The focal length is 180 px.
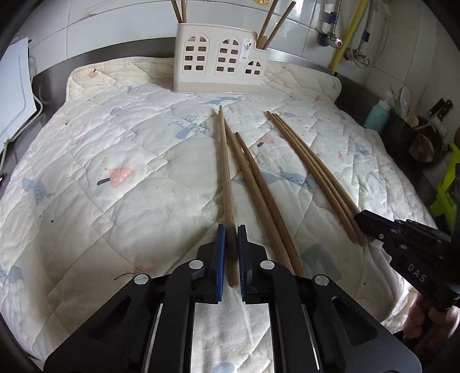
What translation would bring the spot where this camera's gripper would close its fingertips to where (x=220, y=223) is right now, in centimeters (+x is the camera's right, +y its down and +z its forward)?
(-0.9, -0.6, 0.2)

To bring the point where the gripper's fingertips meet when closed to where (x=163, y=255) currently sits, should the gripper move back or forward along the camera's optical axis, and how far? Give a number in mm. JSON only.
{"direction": "back", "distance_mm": 23}

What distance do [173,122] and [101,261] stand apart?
18.7 centimetres

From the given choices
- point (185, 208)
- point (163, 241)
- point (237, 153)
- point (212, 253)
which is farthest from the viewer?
point (237, 153)

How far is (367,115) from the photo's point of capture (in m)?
0.471

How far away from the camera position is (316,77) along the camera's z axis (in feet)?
1.321

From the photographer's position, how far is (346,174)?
0.683 ft

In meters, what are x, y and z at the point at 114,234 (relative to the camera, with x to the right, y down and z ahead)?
(-0.088, 0.036, 0.107)

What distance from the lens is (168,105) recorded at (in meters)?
0.252

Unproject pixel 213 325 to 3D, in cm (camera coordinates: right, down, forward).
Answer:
(-1.1, 8.4, 8.1)

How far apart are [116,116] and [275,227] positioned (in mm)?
265

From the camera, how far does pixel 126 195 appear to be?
0.432 ft

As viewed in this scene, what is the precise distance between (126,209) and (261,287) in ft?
0.378

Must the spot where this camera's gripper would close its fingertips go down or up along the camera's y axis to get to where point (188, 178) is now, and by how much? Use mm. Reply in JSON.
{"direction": "up", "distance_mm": 41}

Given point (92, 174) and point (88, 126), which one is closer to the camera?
point (92, 174)

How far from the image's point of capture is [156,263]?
103 millimetres

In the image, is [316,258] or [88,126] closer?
[316,258]

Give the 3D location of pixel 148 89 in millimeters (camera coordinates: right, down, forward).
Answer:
(-175, -202, 299)

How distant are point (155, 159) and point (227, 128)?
102 millimetres

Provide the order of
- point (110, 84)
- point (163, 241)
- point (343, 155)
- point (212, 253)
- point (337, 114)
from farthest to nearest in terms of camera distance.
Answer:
point (337, 114) → point (110, 84) → point (343, 155) → point (163, 241) → point (212, 253)

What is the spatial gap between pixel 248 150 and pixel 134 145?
132 mm

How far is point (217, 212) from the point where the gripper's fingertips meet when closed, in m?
0.020

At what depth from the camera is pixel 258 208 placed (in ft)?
0.479

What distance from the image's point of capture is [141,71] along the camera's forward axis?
30.7 cm

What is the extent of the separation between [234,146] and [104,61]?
40.5cm

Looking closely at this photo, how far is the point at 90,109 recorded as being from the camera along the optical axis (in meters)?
0.226

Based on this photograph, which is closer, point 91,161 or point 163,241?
point 163,241
